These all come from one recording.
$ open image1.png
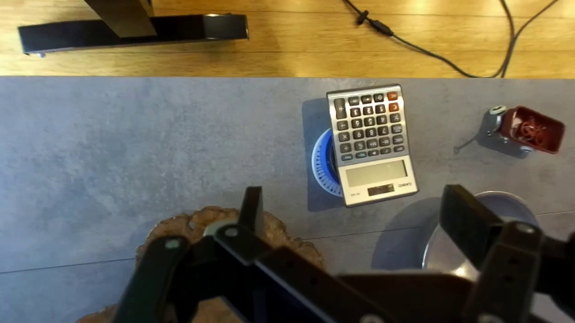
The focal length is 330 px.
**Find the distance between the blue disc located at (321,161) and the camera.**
approx. 17.5 inches

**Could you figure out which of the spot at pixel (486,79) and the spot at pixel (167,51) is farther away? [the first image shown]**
the spot at pixel (167,51)

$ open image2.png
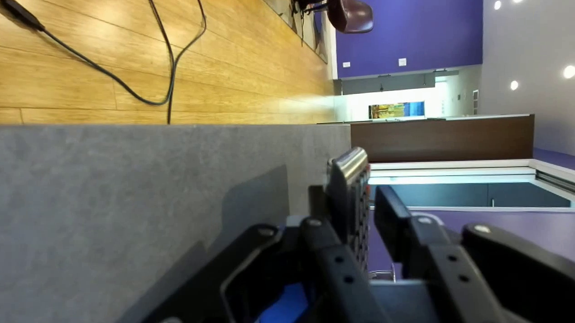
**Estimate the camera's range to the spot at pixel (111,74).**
approx. 43.2 inches

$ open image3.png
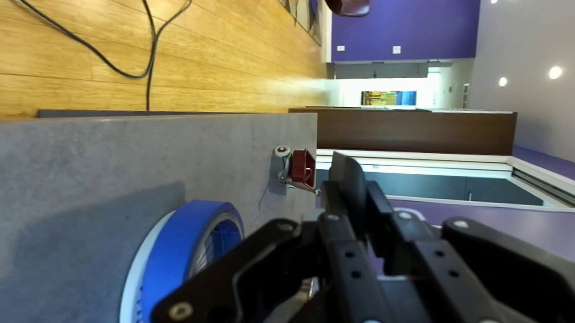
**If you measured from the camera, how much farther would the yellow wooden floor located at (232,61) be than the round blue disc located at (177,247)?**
approx. 74.7 inches

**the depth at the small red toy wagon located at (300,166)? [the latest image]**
approx. 17.6 inches

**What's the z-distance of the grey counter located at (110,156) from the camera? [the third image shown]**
approx. 6.6 inches

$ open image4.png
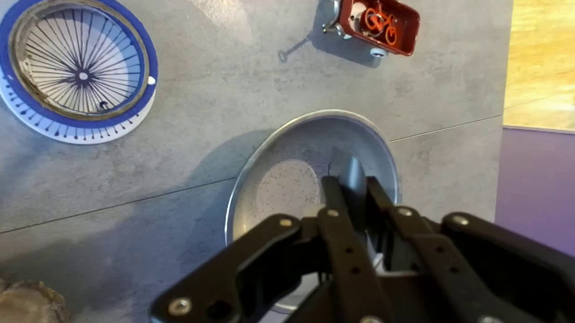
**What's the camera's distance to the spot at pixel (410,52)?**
approx. 15.0 inches

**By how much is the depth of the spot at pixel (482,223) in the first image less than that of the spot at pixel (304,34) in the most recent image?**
9.0 inches

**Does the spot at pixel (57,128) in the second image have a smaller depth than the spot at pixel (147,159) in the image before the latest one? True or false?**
true

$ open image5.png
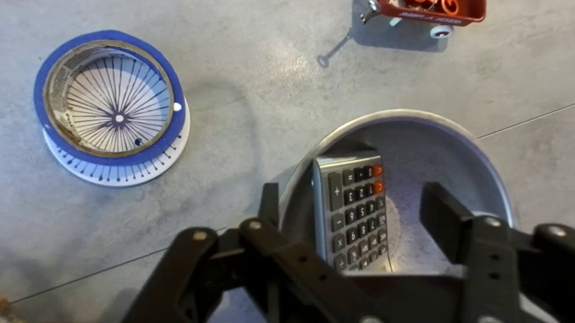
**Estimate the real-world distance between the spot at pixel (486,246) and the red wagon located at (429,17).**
approx. 10.5 inches

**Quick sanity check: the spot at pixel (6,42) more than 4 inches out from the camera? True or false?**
true

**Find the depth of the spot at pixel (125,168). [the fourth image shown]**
approx. 11.6 inches

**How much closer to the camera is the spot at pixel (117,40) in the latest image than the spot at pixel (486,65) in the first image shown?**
44.4 inches

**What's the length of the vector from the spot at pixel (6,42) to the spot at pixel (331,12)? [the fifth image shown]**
approx. 10.5 inches

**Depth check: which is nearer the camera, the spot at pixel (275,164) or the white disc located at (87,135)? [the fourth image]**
the white disc located at (87,135)

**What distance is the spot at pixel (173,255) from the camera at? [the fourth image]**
approx. 13.0 inches

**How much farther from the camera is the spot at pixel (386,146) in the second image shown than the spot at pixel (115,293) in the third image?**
122.6 inches

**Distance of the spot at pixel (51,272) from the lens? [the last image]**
approx. 10.1 inches

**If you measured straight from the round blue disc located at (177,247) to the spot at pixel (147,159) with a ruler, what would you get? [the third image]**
approx. 2.1 inches

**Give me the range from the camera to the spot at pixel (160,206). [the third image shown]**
approx. 8.3 inches

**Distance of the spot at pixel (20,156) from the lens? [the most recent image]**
approx. 10.0 inches

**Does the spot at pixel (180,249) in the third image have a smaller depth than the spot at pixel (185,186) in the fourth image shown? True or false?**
true

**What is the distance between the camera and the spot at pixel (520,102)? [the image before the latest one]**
approx. 94.2 inches

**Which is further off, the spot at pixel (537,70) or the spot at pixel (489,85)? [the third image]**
the spot at pixel (489,85)

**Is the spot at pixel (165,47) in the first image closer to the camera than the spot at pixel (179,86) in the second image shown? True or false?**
true

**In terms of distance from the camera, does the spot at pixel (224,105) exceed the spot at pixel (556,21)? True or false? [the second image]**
false

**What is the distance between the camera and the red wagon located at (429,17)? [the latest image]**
approx. 11.9 inches

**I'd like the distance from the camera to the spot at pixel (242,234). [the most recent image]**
approx. 4.6 inches

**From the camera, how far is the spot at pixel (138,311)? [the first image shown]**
approx. 3.2 inches

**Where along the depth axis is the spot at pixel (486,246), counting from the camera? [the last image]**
approx. 3.9 inches

